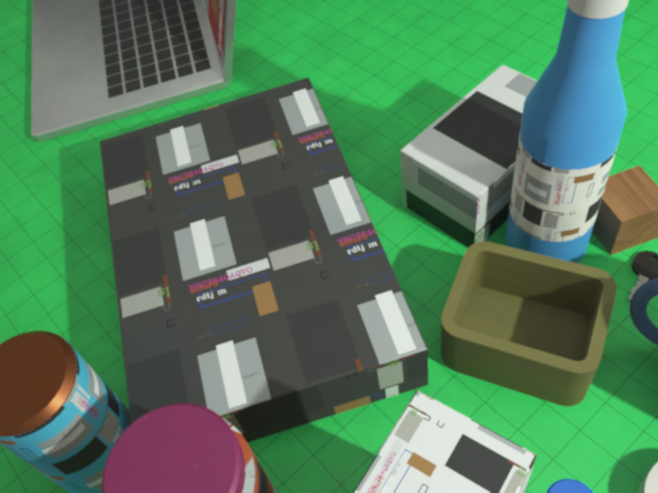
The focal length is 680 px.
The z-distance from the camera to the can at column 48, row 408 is 367 mm.
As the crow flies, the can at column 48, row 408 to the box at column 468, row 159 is 331 mm.
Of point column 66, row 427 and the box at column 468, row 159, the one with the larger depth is the box at column 468, row 159.
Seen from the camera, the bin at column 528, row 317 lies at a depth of 496 mm.
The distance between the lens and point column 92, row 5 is 805 mm.
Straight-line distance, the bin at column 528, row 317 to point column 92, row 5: 630 mm.
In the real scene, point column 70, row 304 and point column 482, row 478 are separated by 385 mm, point to point.
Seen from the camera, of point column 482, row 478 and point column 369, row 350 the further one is point column 369, row 350.
